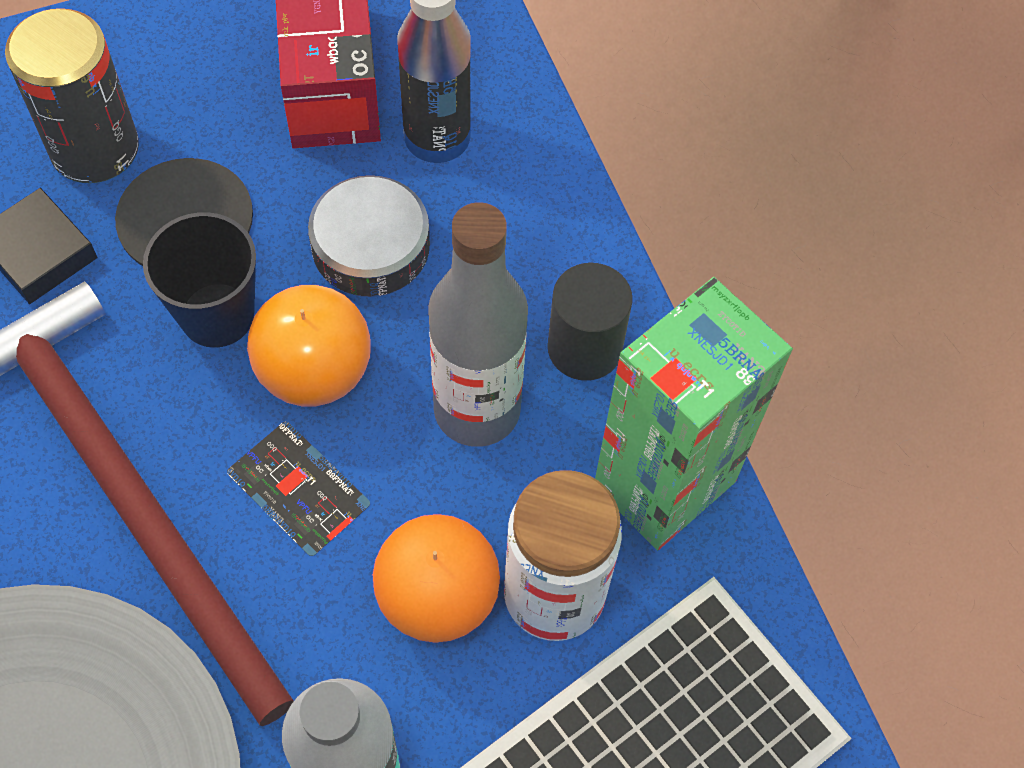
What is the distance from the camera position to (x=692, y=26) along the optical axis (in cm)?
212.1

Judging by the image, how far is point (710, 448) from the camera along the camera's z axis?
84.0 centimetres

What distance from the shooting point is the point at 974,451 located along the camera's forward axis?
183.1cm

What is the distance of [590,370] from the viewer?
99.6cm

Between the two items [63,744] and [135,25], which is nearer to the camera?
[63,744]

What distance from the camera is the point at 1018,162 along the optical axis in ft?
6.657

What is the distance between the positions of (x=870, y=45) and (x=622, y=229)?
3.931 feet

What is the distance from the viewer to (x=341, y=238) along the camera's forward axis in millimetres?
1016

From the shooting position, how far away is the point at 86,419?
96.0cm

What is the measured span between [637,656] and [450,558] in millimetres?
137

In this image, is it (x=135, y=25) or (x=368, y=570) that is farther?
(x=135, y=25)

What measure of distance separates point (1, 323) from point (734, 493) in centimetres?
52.2

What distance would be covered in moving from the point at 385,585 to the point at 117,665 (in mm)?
178

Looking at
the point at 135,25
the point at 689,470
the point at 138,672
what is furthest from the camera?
the point at 135,25

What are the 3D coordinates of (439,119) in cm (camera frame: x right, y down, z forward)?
(-5.2, -18.9, 104.0)

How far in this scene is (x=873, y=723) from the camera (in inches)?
35.82

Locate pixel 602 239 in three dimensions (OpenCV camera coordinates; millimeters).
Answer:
(66, -106, 1062)
